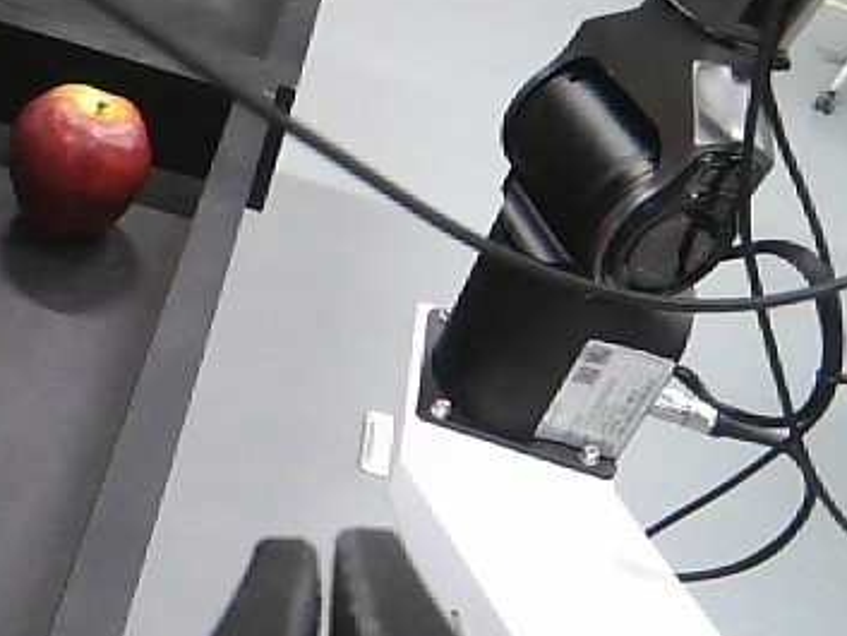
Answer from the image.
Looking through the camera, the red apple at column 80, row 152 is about 63.6 centimetres away.
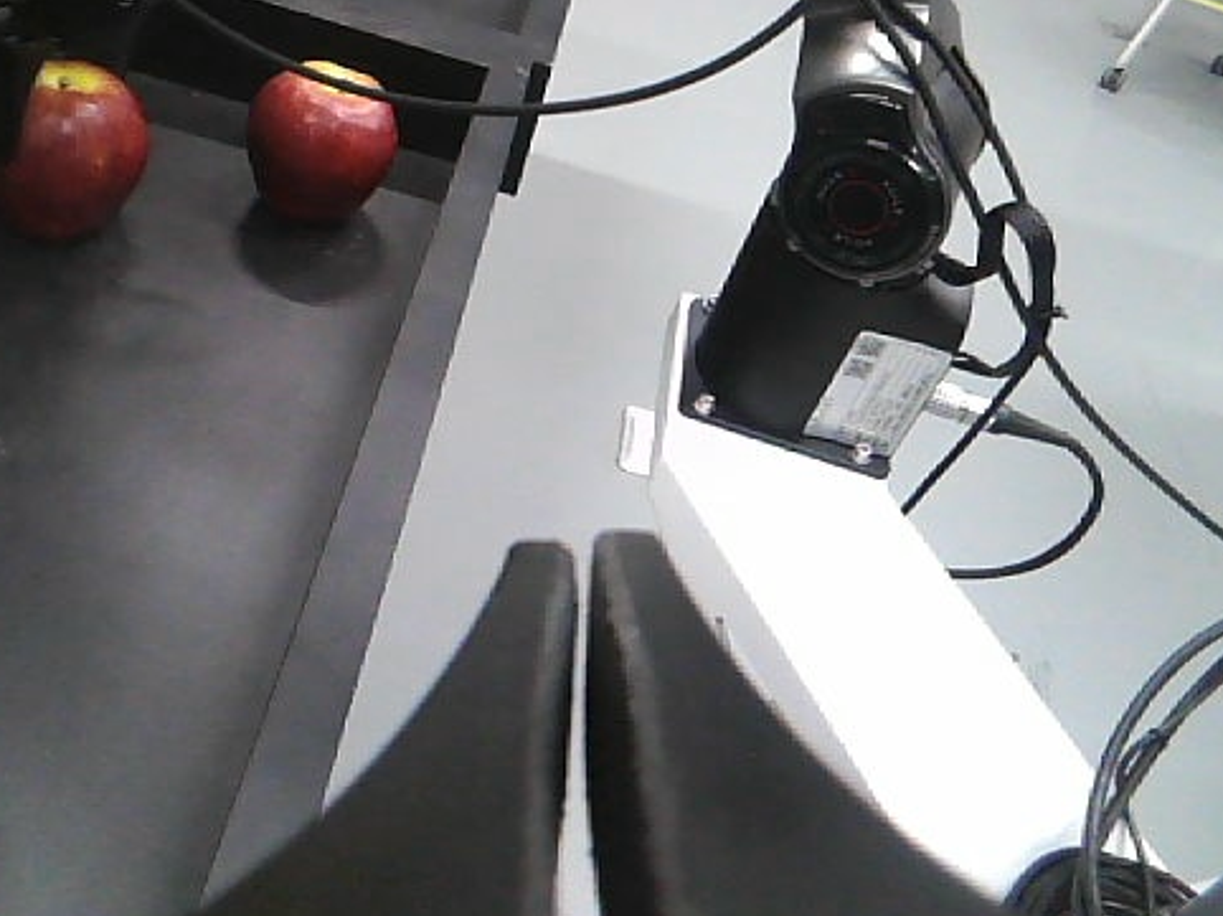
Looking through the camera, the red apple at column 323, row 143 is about 63.8 centimetres away.
